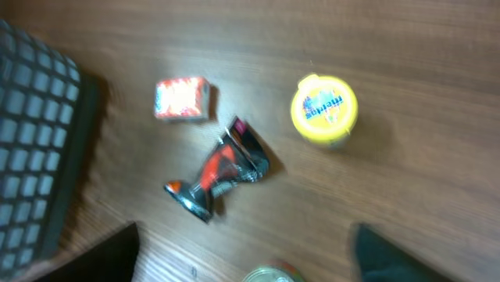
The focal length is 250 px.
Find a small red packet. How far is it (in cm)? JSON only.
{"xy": [181, 99], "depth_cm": 33.6}
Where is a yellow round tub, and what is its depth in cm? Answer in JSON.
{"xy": [324, 109], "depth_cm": 21.7}
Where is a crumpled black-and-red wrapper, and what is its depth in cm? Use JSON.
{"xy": [219, 169], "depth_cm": 30.8}
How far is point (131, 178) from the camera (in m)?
0.384
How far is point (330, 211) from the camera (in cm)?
28.9
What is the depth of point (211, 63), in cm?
36.8
